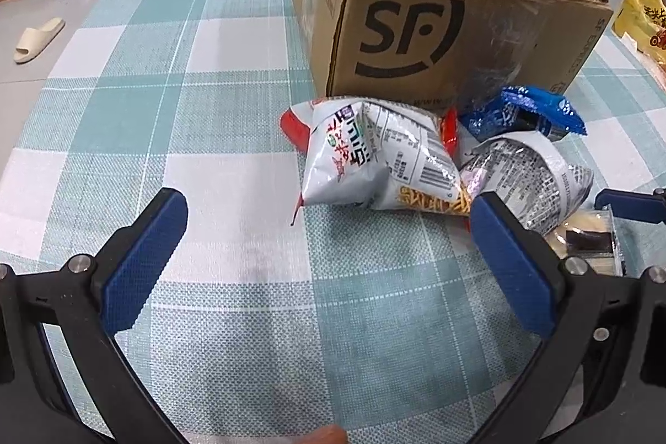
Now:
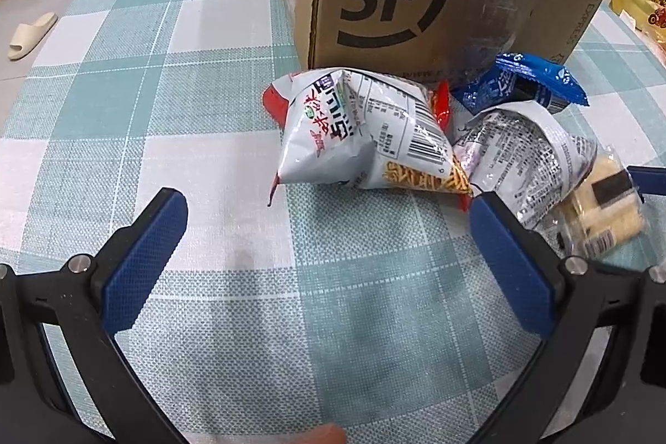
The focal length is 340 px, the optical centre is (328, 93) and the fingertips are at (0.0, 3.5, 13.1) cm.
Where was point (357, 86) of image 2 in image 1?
[375, 117]
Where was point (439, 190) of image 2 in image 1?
[447, 212]
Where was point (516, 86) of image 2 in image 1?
[519, 117]
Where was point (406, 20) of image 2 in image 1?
[419, 53]
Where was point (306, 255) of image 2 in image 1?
[322, 270]
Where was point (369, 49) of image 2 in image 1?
[384, 79]
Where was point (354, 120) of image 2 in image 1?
[371, 147]
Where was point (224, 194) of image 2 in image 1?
[244, 212]
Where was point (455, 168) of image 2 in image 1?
[462, 193]
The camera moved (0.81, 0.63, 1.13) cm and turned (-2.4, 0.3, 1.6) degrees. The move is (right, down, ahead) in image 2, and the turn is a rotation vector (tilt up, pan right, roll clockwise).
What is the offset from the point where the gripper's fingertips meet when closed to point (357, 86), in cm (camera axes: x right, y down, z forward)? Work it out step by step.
In image 1: (375, 117)
Lens distortion: small
With the camera's turn undone = (375, 117) rotated by (2.4, -0.3, -1.6) degrees = (374, 101)
Shift in x = 374 - 357 = 17 px
Pixels from centre = 374 - 328 = 46 px
Depth = (focal length * move right - pixels from centre * move ahead) / shift = (340 * 0.81 - 46 * 1.13) / 17 = (275.4 - 51.98) / 17 = 223.42 / 17 = 13.1 cm
Right of the camera = (x - centre x) * depth / focal length = (357 - 328) * 13.1 / 340 = 1.1 cm
Down from the camera = (y - centre y) * depth / focal length = (86 - 93) * 13.1 / 340 = -0.3 cm
From the fingertips = (right, down, depth) - fingertips = (1.1, -0.3, 13.1) - (0.0, 3.5, 13.1) = (1.1, -3.8, 0.0) cm
If I closed now, would that point be between the fingertips? no
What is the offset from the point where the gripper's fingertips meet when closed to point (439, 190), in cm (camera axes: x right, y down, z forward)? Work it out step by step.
In image 1: (447, 212)
Lens distortion: too large to triangulate
Estimated depth ≈ 12.9 cm
Right of the camera ≈ 4.5 cm
Down from the camera ≈ 3.9 cm
From the fingertips = (right, down, depth) - fingertips = (4.5, 3.9, 12.9) - (0.0, 3.5, 13.1) = (4.5, 0.4, -0.2) cm
If I closed now, would that point be between the fingertips? maybe
